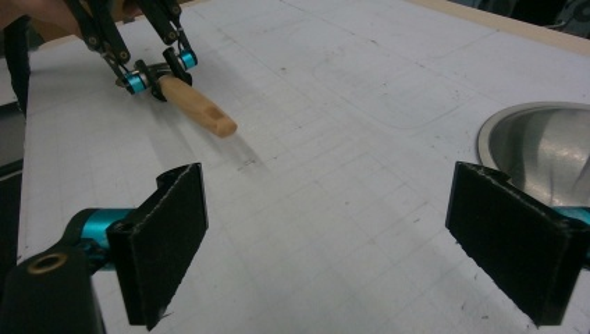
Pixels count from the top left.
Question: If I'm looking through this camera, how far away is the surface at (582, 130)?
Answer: 22.1 centimeters.

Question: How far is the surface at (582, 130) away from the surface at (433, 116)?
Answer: 10.1 centimeters.

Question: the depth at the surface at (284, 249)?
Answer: 18.2 centimeters.

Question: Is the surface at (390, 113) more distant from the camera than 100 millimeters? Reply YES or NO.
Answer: YES.

